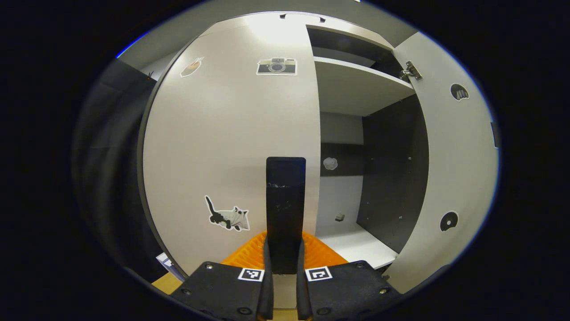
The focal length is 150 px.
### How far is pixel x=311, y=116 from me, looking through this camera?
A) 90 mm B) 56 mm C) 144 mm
C

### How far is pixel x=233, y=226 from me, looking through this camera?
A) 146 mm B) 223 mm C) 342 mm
A

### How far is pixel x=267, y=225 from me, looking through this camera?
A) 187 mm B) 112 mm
B

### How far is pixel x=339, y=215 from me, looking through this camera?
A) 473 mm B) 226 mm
A

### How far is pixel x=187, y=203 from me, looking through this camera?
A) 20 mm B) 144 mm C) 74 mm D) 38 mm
B

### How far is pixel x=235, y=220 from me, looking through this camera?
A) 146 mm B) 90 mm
A

